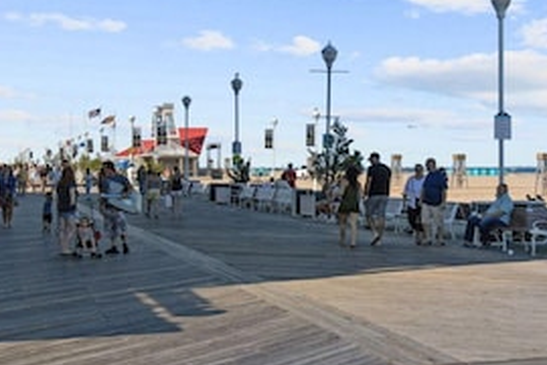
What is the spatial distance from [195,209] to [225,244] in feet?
55.7

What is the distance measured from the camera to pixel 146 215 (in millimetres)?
30036

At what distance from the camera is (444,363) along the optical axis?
6845 mm

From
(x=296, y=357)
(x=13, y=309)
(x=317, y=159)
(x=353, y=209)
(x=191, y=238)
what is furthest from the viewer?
(x=317, y=159)

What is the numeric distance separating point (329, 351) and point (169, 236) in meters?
13.3

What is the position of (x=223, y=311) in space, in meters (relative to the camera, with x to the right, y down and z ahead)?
(-0.48, 1.27, 9.52)

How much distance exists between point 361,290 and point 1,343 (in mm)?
4451

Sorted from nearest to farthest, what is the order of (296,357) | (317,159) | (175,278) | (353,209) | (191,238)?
(296,357)
(175,278)
(353,209)
(191,238)
(317,159)

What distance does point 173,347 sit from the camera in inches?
302

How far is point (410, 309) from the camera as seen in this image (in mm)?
9563

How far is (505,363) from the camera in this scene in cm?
682

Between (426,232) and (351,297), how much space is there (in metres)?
8.60

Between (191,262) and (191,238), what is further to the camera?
(191,238)

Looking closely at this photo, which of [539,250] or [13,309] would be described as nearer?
[13,309]

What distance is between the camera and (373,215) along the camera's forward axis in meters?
18.8

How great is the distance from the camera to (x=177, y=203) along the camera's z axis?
28.3 meters

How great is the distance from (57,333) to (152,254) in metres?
7.53

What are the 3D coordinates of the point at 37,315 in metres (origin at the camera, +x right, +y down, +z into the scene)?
(-2.24, 1.27, 9.48)

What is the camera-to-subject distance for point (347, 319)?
347 inches

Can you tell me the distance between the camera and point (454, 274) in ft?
42.0

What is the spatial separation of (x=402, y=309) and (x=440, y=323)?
0.90m

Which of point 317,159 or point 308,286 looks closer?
point 308,286

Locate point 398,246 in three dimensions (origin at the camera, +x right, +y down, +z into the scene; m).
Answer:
(2.39, 1.22, 18.13)
